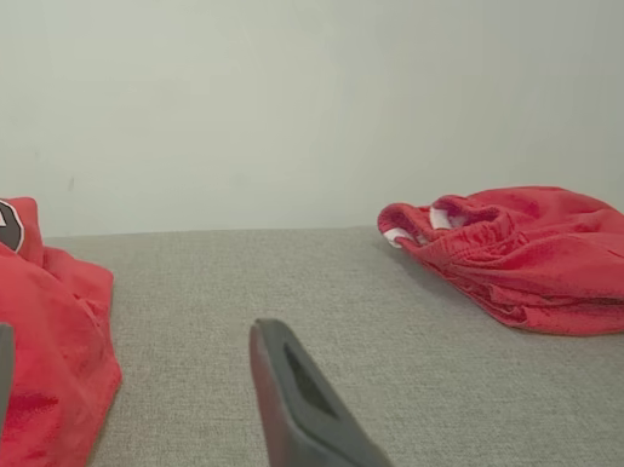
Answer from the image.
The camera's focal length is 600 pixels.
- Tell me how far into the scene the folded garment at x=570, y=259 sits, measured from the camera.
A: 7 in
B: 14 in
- B
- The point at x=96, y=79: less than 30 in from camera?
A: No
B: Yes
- B
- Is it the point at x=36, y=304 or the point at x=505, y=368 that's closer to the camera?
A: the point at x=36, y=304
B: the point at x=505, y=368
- A
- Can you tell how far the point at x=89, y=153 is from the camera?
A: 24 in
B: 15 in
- A
